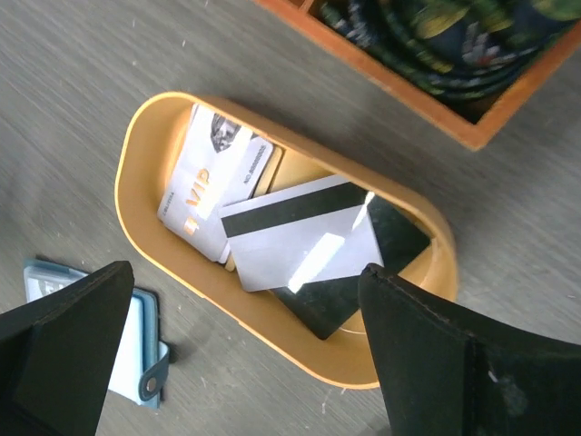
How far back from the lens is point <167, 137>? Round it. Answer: about 24 cm
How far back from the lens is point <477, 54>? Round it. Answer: about 13 cm
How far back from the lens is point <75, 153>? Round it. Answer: about 29 cm
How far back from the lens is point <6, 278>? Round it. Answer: about 37 cm
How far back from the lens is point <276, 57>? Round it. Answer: about 22 cm
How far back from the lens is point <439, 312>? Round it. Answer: about 10 cm
